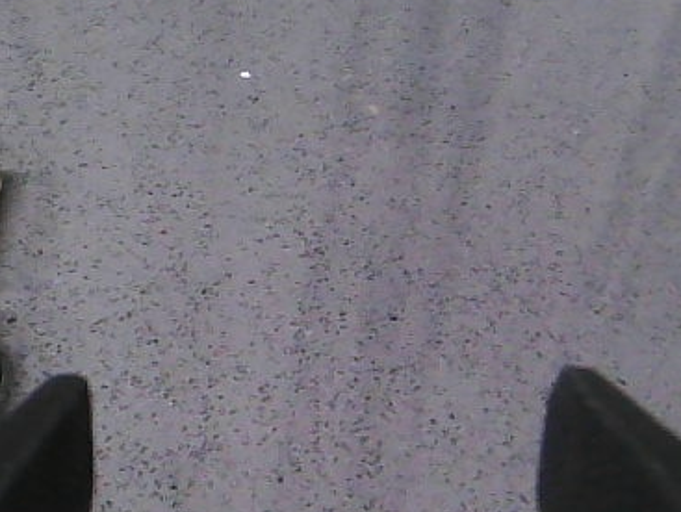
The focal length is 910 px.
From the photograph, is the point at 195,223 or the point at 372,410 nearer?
the point at 372,410

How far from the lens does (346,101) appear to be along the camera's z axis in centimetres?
47.3

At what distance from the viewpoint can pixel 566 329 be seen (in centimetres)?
36.9

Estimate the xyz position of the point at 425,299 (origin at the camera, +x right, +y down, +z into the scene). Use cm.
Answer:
(3.5, 1.8, 37.4)

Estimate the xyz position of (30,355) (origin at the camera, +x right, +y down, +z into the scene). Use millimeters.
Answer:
(-114, 36, 339)

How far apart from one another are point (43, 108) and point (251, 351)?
0.616ft

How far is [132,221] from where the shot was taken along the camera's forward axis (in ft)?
1.293

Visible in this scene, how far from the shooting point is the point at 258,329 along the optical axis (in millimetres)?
356

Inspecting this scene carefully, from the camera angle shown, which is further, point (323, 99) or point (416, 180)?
point (323, 99)

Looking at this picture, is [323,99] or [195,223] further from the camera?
[323,99]

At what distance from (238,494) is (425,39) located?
310 mm

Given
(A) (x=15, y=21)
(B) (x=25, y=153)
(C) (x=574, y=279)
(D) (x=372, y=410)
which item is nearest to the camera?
(D) (x=372, y=410)

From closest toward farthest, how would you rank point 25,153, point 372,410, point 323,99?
point 372,410 < point 25,153 < point 323,99

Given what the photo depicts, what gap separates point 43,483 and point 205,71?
41.0 centimetres

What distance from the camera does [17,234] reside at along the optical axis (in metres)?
0.383

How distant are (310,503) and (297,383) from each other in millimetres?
49

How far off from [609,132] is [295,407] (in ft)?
0.788

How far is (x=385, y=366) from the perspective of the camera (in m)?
0.348

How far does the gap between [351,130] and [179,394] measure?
17.9cm

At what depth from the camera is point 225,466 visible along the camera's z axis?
1.024ft

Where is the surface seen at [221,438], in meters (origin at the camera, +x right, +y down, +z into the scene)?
(-0.041, 0.063, 0.320)

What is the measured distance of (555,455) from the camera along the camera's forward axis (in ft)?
0.372

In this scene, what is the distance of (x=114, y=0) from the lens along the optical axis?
1.731 ft
